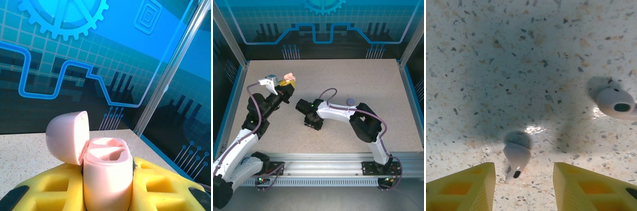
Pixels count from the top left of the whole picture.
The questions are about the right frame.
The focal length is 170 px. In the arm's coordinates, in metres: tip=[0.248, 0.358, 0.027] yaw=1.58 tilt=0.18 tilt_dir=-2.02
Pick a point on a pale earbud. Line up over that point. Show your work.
Pale earbud: at (516, 158)
Going straight down, the gripper lands at: (525, 165)
Error right in the picture ≈ -0.005 m
Error up in the picture ≈ 0.003 m
Picture right, in the arm's axes = (cos(yaw), sin(yaw)) = (cos(1.58), sin(1.58)) = (-0.009, 1.000)
Picture up, in the arm's axes = (-sin(yaw), cos(yaw)) = (-1.000, -0.009)
Move = error right × picture right + error up × picture up = -0.005 × (-0.009, 1.000) + 0.003 × (-1.000, -0.009) = (-0.003, -0.005) m
Target = tip + move = (0.248, 0.358) + (-0.003, -0.005) = (0.245, 0.353) m
Distance to move = √((-0.003)² + (-0.005)²) = 0.006 m
Lined up before moving (within 0.02 m)? 0.006 < 0.02, so yes
